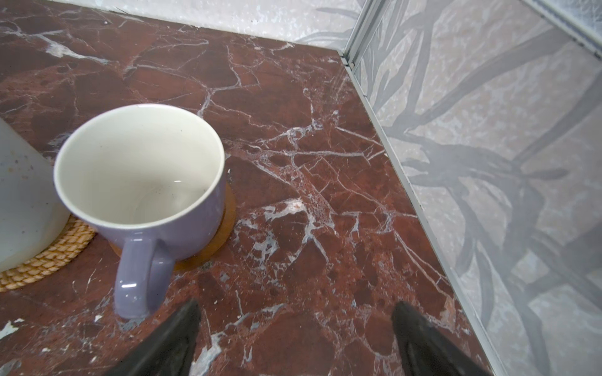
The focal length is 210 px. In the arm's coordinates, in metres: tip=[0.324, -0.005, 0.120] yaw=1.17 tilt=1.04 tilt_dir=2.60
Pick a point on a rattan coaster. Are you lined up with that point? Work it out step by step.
Rattan coaster: at (49, 260)
Where the gripper would land if it went straight down: (262, 321)
Offset right in the picture ≈ -0.171 m
Offset up in the picture ≈ 0.039 m
Picture right, in the arm's axes = (cos(yaw), sin(yaw)) = (cos(1.17), sin(1.17)) = (0.390, 0.921)
Picture up, in the arm's axes = (-sin(yaw), cos(yaw)) = (-0.921, 0.390)
Move = offset right × picture right + offset up × picture up = -0.171 × (0.390, 0.921) + 0.039 × (-0.921, 0.390) = (-0.103, -0.142) m
Goal = tip + move = (0.324, -0.005) + (-0.103, -0.142) = (0.221, -0.147) m
Distance to move = √((-0.103)² + (-0.142)²) = 0.175 m
Lined up (within 0.02 m)? 0.175 ≥ 0.02, so no
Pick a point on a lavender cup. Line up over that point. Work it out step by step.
Lavender cup: at (146, 182)
Where the gripper would land if it went straight down: (262, 321)
Offset right in the picture ≈ -0.113 m
Offset up in the picture ≈ 0.099 m
Picture right, in the arm's axes = (cos(yaw), sin(yaw)) = (cos(1.17), sin(1.17)) = (0.390, 0.921)
Picture up, in the arm's axes = (-sin(yaw), cos(yaw)) = (-0.921, 0.390)
Move = offset right × picture right + offset up × picture up = -0.113 × (0.390, 0.921) + 0.099 × (-0.921, 0.390) = (-0.135, -0.065) m
Goal = tip + move = (0.324, -0.005) + (-0.135, -0.065) = (0.189, -0.070) m
Distance to move = √((-0.135)² + (-0.065)²) = 0.150 m
Lined up before moving (within 0.02 m)? 0.150 ≥ 0.02, so no
